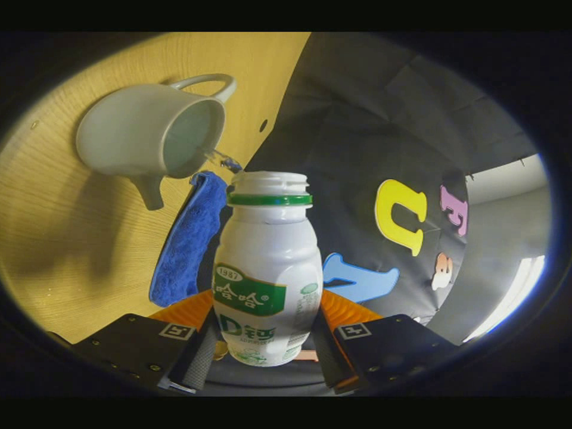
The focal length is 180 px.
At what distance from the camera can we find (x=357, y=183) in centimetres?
59.8

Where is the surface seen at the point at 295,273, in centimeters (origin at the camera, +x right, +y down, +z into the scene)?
(0.5, 3.1, 8.0)

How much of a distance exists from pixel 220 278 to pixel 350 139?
27.94 inches

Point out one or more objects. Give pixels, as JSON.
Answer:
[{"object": "blue coaster", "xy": [188, 238]}, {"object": "teapot", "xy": [140, 134]}, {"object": "water bottle", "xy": [266, 274]}]

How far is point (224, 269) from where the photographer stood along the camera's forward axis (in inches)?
3.15

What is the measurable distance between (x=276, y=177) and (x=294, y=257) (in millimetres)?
42

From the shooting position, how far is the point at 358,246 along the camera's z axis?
56.3 centimetres

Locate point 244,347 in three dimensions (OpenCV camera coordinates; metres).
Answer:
(-0.022, 0.100, 0.085)

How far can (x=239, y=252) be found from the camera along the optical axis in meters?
0.078

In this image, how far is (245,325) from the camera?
0.080m

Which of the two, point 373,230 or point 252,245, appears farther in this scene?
point 373,230

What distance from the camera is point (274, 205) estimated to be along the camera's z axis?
0.261 ft

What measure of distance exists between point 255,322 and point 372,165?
0.704m

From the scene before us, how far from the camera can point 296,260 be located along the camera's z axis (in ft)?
0.264

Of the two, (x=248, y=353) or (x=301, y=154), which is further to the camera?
(x=301, y=154)

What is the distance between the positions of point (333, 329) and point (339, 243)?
0.505 meters

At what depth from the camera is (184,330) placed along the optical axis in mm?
58

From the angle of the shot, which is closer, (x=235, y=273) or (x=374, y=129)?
(x=235, y=273)
